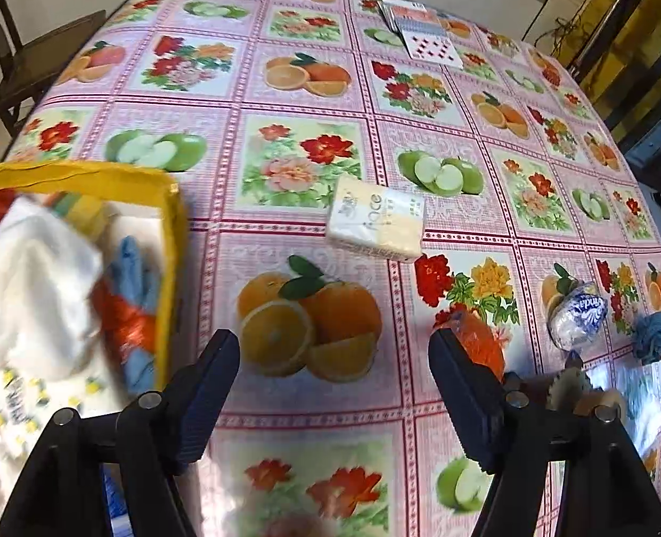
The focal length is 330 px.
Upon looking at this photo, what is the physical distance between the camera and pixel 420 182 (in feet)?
0.854

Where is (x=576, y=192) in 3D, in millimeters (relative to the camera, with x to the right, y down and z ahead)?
(310, -90, 321)

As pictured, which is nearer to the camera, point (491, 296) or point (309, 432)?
point (309, 432)

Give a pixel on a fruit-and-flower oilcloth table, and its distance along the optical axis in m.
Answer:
(296, 74), 0.290 m

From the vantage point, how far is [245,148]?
24.0cm

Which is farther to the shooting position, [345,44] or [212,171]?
[345,44]

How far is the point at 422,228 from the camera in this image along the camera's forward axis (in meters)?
0.219

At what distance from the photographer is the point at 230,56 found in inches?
11.08

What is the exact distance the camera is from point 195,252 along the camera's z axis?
0.661 feet

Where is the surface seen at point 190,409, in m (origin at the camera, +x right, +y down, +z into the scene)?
(-0.037, 0.038, 0.076)

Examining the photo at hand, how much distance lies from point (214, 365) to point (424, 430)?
0.150 m

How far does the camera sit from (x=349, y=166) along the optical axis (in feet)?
0.825

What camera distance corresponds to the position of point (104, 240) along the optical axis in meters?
0.183

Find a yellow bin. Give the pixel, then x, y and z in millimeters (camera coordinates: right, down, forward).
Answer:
[171,239], at (-82, -14, 156)

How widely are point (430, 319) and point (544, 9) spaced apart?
1.564 m

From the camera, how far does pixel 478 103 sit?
1.109ft

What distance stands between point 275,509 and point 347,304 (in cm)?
13.8

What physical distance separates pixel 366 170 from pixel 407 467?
0.219 m
